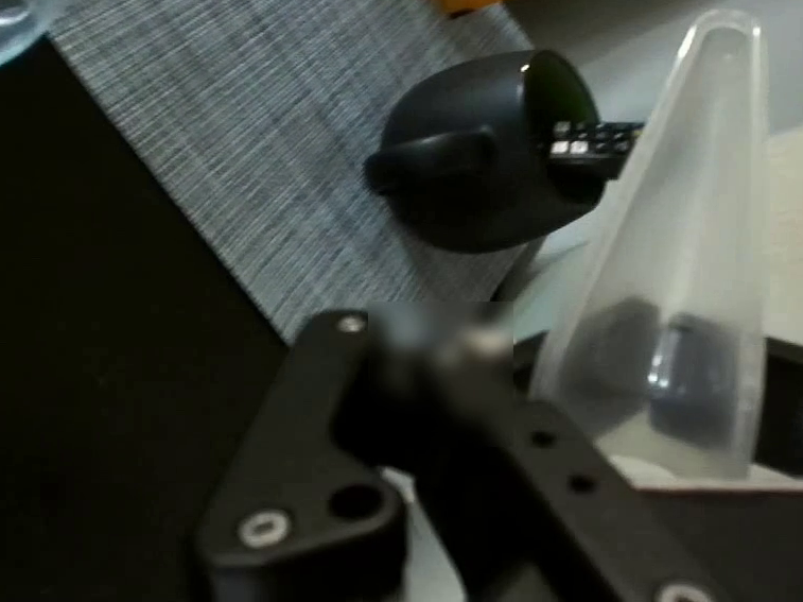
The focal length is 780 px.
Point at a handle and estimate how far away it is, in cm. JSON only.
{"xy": [451, 154], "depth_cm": 35.8}
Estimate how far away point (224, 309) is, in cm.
33.5
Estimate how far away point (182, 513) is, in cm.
30.1
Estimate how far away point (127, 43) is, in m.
0.322
